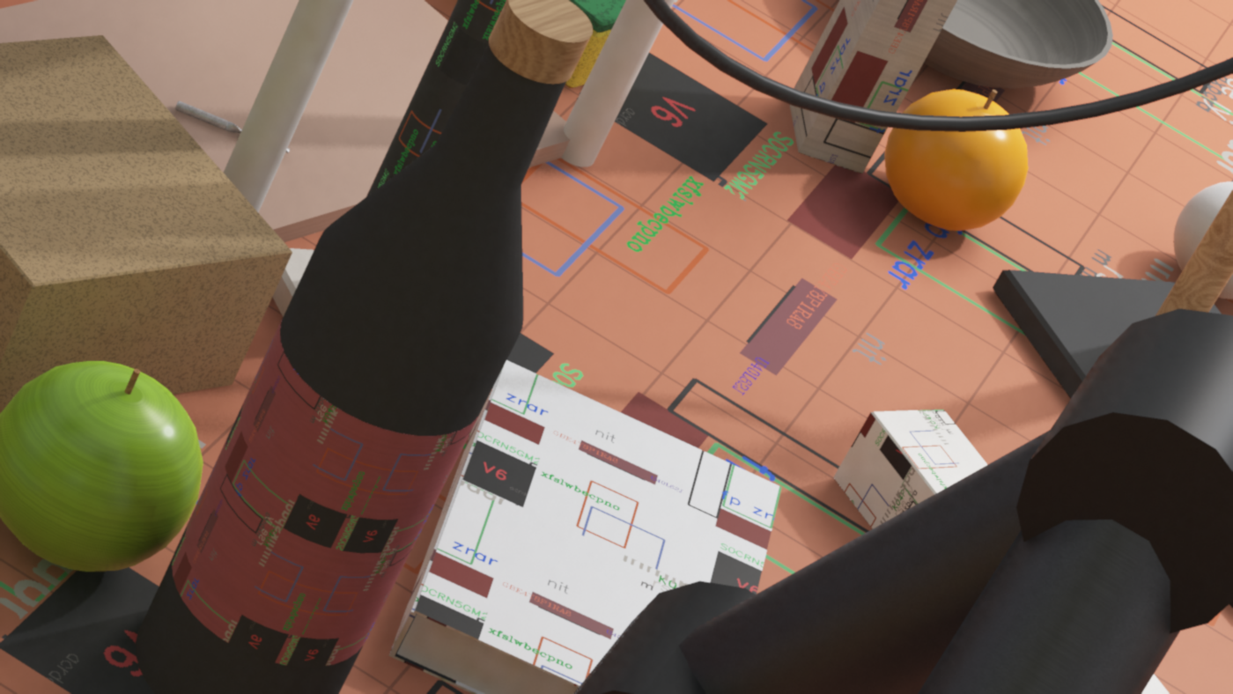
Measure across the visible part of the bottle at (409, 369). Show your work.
Actual size ≈ 7.5 cm
Edges: (285, 311), (484, 404)
Size in the image = sqrt((484 - 285)^2 + (404 - 311)^2) = 220 px
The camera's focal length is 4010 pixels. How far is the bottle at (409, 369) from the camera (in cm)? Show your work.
Depth = focal length * actual size / size in the image = 4010 * 7.5 / 220 = 136.7 cm
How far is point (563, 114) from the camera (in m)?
1.889
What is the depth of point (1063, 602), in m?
1.244
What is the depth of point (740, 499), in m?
1.649
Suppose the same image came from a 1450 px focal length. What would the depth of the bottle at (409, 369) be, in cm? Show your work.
Depth = focal length * actual size / size in the image = 1450 * 7.5 / 220 = 49.4 cm
